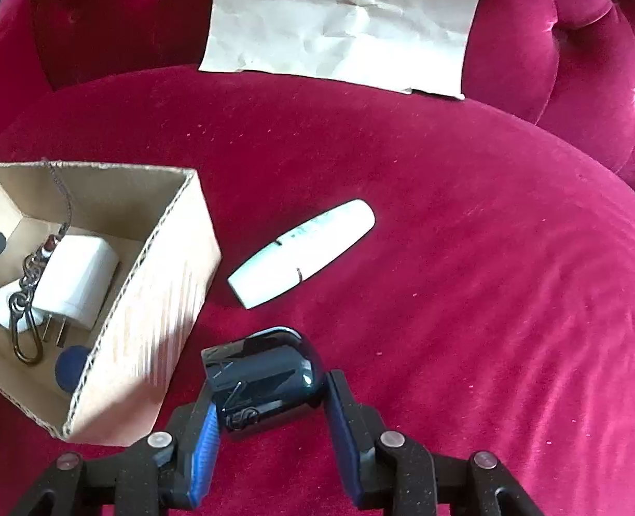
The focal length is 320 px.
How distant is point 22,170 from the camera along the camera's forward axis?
0.458 ft

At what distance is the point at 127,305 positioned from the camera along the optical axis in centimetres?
9.3

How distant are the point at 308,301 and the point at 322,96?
21.8 centimetres

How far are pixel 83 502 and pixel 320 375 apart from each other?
0.276 feet

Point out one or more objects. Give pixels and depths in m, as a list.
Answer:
- dark glossy case [262,378]: 0.098 m
- white remote [303,261]: 0.165 m

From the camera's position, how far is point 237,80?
308mm

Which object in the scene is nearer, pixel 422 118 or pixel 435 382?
pixel 435 382

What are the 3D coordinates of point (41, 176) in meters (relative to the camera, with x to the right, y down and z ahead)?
(-0.172, -0.060, 0.142)

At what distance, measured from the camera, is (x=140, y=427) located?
4.39 inches

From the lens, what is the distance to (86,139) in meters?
0.255

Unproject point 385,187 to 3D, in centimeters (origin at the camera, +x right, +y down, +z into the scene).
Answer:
(4.9, -5.0, 22.1)

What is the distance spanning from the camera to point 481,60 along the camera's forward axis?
30.4cm

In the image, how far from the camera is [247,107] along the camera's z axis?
273 millimetres

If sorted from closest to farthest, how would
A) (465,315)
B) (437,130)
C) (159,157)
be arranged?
(465,315), (159,157), (437,130)

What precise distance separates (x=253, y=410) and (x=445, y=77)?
0.389m

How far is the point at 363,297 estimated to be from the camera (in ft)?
0.574

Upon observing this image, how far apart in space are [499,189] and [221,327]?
0.236 metres

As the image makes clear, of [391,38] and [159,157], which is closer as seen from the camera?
[159,157]
